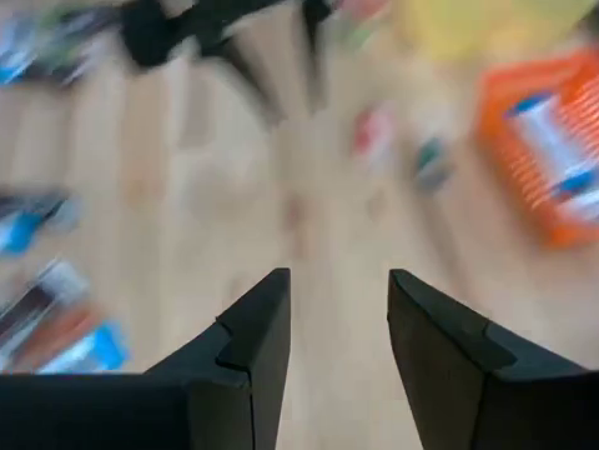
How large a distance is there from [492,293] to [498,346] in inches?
9.89

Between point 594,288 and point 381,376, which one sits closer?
point 381,376

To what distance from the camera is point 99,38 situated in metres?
0.437

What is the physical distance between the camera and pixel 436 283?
0.971 feet

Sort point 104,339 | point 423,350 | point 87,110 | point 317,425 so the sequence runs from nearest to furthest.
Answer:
point 423,350, point 317,425, point 104,339, point 87,110

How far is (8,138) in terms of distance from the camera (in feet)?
1.236

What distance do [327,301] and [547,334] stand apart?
0.504ft

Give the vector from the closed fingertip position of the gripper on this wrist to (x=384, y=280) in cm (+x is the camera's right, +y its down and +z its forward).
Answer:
(4.9, 2.3, 19.0)

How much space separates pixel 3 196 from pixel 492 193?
39.9 centimetres

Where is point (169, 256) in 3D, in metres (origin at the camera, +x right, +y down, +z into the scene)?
(-0.100, 0.024, 0.315)

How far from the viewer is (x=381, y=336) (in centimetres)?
28.0

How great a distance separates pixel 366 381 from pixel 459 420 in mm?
212

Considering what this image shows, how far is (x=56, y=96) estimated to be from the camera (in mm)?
400

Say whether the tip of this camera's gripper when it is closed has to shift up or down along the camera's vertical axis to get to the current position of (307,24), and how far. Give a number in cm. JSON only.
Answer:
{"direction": "up", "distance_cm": 14.7}

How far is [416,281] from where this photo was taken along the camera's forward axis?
0.317ft

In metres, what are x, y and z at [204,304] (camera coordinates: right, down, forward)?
(-0.069, 0.057, 0.297)

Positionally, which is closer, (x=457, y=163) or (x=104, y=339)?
(x=104, y=339)

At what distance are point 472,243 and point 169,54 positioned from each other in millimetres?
255

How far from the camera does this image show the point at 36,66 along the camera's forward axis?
41.3 centimetres

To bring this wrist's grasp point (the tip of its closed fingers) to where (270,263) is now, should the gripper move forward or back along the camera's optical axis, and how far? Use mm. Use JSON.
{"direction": "forward", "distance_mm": 200}

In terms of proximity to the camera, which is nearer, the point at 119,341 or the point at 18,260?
the point at 119,341

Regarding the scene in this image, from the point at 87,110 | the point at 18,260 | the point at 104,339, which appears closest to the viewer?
the point at 104,339

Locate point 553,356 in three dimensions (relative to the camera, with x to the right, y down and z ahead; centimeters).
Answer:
(4.0, 2.1, 6.3)

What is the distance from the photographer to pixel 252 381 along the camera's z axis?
0.061m

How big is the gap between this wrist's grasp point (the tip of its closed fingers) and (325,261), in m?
0.199

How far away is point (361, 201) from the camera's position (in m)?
0.330

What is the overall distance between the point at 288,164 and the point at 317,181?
30 millimetres
